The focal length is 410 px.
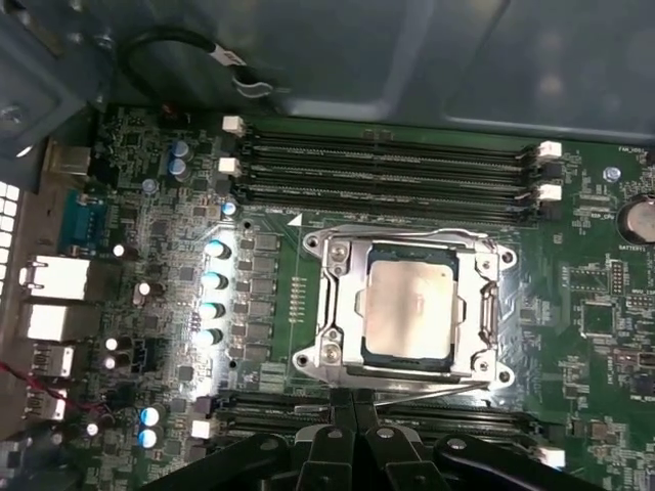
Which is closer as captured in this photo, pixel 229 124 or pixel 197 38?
pixel 197 38

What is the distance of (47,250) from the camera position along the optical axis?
175mm

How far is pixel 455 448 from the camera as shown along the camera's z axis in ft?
0.34

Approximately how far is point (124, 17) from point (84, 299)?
108 millimetres

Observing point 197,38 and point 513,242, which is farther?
point 513,242

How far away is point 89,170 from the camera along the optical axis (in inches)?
6.90

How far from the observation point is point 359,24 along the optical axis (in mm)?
139

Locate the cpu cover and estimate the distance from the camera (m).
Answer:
[481, 306], 0.186 m

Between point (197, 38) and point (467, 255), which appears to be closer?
point (197, 38)

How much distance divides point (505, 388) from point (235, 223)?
0.487 ft

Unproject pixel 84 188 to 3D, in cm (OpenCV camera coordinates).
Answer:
(-11.7, -3.0, 19.6)

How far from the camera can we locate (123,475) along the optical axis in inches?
7.13

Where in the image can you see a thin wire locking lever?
[438,394]

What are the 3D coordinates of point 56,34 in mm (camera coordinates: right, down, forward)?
(-89, -72, 133)

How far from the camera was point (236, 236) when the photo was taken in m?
0.20

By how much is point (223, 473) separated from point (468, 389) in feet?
0.41

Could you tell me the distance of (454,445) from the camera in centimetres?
10.6

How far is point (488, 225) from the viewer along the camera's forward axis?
0.20 meters

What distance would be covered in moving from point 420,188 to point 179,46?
12.1cm
